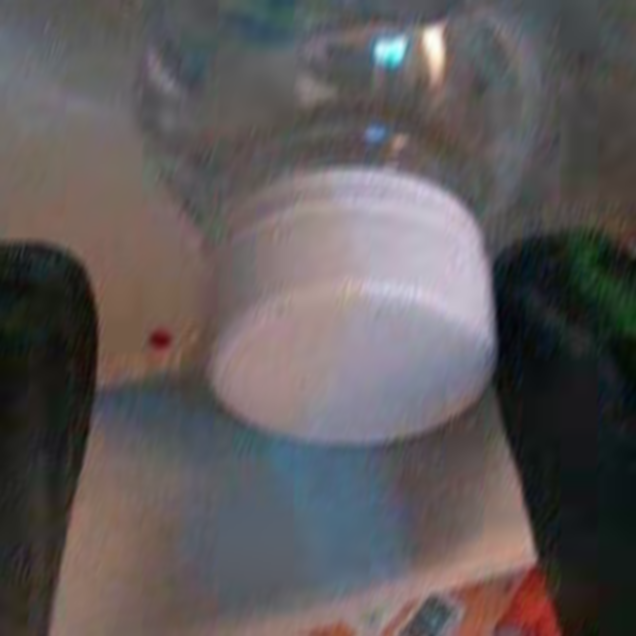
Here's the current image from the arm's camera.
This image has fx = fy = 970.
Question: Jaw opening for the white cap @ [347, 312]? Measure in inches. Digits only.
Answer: 1.0

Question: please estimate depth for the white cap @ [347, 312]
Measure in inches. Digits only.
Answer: 3.4

